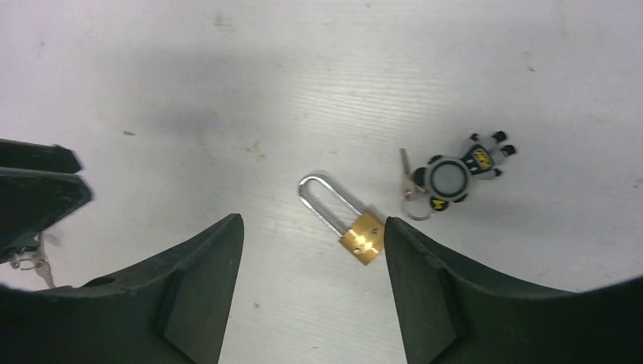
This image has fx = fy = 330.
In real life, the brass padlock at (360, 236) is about 7.4 cm long.
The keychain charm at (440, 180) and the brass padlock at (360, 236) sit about 6.7 cm from each other.
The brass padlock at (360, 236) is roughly 3.0 cm across.
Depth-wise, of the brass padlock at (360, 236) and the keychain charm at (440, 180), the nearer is the keychain charm.
